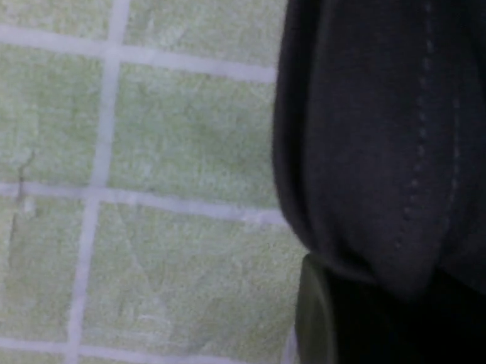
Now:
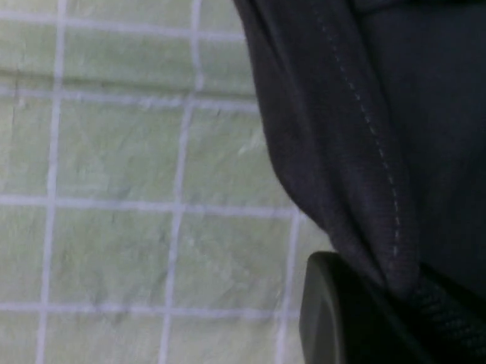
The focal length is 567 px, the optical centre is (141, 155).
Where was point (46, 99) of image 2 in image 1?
[75, 201]
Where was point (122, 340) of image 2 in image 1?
out of view
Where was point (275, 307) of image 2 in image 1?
out of view
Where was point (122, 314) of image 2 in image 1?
out of view
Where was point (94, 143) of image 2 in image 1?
[153, 275]
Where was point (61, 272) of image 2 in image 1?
out of view
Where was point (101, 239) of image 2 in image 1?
out of view
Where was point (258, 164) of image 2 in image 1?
hidden
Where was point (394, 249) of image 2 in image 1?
on the gripper
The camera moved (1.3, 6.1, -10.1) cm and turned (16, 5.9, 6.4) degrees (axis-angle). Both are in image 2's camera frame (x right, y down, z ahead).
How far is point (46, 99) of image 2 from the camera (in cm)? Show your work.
Match in image 1: (75, 201)
Lens distortion: small
Corrected for the turn = (75, 201) rotated by (-16, -5.9, -6.4) degrees = (24, 382)
Shift in y = 382 - 99 = 283 px
Pixels from centre = 382 - 155 = 227 px
Depth = (focal length · move down - pixels from centre · move ahead) / shift = (567 · 6.1 - 227 · (-10.1)) / 283 = (3458.7 - (-2292.7)) / 283 = 5751.4 / 283 = 20.3 cm
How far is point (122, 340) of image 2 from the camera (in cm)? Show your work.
Match in image 1: out of view, so can't triangulate
Estimated depth ≈ 22.0 cm
